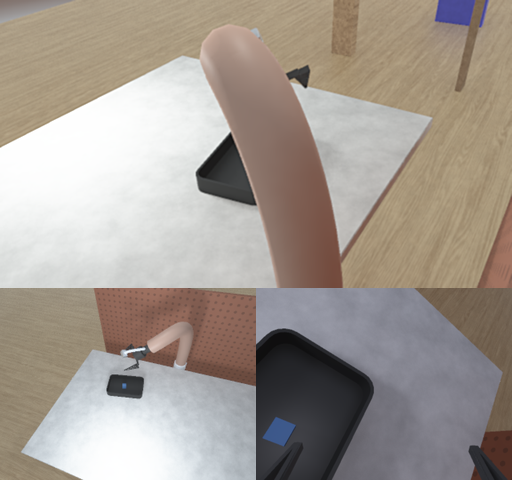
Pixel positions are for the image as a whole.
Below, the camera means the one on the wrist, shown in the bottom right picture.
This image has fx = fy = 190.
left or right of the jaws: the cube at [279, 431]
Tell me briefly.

The cube at [279, 431] lies to the gripper's left.

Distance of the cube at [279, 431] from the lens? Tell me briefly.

From the lens, the cube at [279, 431] is about 8.5 inches away.

